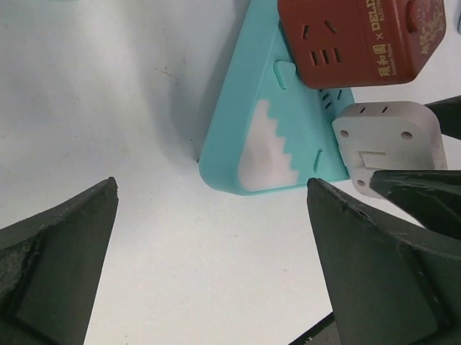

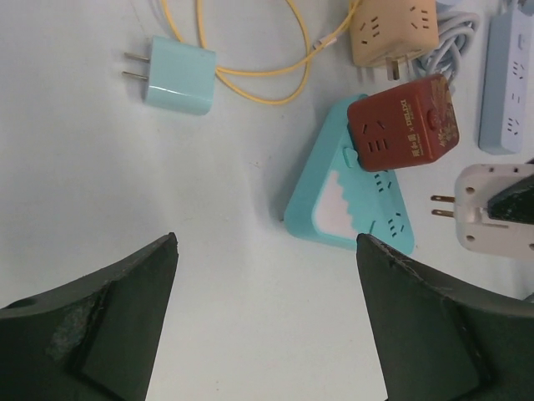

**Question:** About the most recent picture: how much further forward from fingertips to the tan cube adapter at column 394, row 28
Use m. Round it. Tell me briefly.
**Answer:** Around 0.19 m to go.

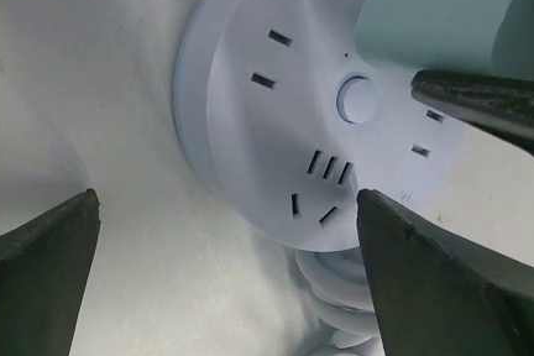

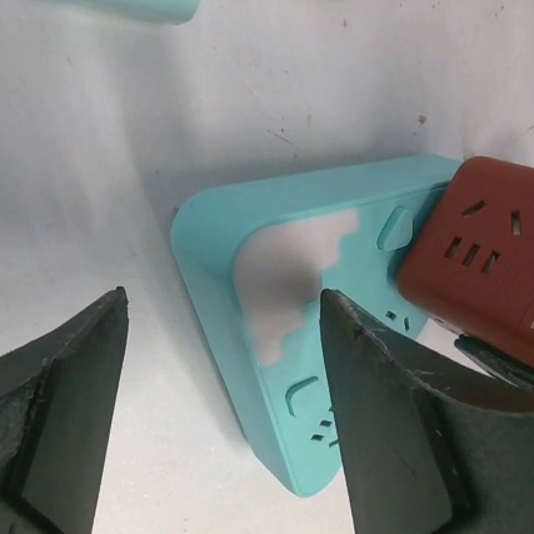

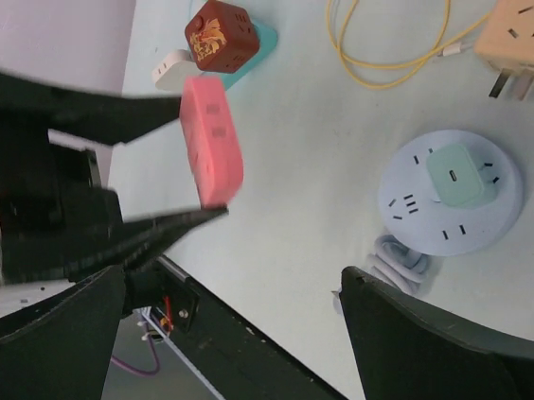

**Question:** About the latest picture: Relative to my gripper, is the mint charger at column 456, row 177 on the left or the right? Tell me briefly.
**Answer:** Looks like right.

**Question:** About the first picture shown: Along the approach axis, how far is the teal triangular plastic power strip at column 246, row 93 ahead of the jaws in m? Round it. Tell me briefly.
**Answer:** 0.05 m in the pointing direction.

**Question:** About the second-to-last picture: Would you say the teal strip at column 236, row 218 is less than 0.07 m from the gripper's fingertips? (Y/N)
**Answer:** Y

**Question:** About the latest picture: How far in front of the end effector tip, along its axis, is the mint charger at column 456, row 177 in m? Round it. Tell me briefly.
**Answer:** Roughly 0.10 m.

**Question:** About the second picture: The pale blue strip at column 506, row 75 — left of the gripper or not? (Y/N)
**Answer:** N

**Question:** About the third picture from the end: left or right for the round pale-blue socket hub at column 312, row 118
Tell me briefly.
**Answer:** Should be right.

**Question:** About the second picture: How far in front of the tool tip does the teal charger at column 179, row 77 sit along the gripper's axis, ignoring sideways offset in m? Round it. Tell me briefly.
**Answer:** 0.11 m more.

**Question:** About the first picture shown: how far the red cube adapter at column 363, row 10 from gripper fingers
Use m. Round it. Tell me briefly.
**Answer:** 0.10 m.

